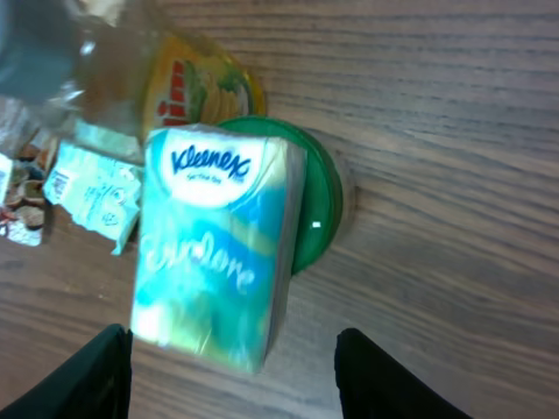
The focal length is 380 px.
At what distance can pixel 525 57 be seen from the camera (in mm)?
190

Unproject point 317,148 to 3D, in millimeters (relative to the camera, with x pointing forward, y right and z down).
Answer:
(141, 14, -22)

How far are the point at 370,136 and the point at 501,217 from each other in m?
0.075

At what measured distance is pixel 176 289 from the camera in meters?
0.125

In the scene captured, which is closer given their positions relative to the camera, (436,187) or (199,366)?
(436,187)

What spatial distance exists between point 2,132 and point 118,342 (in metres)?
0.244

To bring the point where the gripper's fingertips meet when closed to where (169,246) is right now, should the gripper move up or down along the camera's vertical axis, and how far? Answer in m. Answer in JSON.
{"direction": "up", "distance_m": 0.022}

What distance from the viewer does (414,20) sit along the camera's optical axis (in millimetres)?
202

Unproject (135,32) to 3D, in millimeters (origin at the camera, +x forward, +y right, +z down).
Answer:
(113, -45, -55)

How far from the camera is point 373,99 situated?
8.25 inches

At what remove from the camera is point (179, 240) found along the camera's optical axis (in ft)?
0.405

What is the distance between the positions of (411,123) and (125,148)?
14.6cm

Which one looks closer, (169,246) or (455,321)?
(169,246)

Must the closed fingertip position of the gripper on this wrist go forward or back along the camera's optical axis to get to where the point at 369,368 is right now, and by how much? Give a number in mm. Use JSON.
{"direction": "back", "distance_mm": 22}

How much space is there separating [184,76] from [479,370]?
20.1cm

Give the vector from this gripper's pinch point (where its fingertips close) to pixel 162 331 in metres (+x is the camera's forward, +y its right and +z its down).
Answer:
(0.032, -0.031, 0.007)

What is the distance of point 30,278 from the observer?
0.947 feet

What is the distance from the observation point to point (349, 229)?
217 millimetres

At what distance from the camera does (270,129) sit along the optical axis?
0.456 ft

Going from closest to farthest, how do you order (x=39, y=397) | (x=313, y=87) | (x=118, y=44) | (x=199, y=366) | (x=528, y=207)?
(x=39, y=397), (x=118, y=44), (x=528, y=207), (x=313, y=87), (x=199, y=366)

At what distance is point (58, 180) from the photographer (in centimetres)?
24.4

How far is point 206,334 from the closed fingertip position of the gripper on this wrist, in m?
0.032

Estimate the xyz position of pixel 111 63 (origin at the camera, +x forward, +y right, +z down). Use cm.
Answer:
(10.8, -5.0, -4.4)

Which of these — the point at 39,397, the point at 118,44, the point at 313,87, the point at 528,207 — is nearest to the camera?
the point at 39,397

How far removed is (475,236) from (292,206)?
0.123 meters

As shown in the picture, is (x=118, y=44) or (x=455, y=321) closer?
(x=118, y=44)

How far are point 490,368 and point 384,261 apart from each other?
73mm
